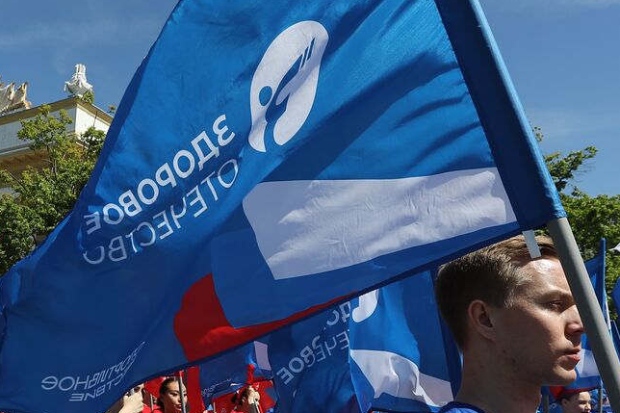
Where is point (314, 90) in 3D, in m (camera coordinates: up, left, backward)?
(0.33, -0.01, -2.35)

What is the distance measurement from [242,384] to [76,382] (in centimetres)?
541

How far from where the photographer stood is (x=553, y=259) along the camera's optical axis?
205 centimetres

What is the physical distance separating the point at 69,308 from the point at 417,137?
4.49ft

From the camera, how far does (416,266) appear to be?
2.06 meters

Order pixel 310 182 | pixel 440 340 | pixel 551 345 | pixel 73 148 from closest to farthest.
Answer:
pixel 551 345 < pixel 310 182 < pixel 440 340 < pixel 73 148

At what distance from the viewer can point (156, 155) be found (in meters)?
2.55

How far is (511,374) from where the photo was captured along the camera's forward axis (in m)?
1.94

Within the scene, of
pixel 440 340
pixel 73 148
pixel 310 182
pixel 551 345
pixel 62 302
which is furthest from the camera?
pixel 73 148

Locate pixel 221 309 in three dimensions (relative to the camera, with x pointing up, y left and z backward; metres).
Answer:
(-0.31, 0.27, -2.37)

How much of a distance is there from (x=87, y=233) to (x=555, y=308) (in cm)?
152

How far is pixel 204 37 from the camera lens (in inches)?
99.8

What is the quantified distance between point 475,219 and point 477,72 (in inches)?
13.7

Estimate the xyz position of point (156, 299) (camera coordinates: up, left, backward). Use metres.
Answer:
(-0.30, 0.49, -2.49)

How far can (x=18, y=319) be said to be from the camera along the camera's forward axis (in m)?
2.93

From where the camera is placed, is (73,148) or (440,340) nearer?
(440,340)

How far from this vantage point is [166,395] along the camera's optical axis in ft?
21.9

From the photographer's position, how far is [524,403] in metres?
1.96

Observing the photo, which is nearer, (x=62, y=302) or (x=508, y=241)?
(x=508, y=241)

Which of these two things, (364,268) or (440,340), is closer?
(364,268)

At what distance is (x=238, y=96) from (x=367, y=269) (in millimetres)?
688

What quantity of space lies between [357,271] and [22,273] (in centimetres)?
147

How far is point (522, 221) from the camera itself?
1898mm
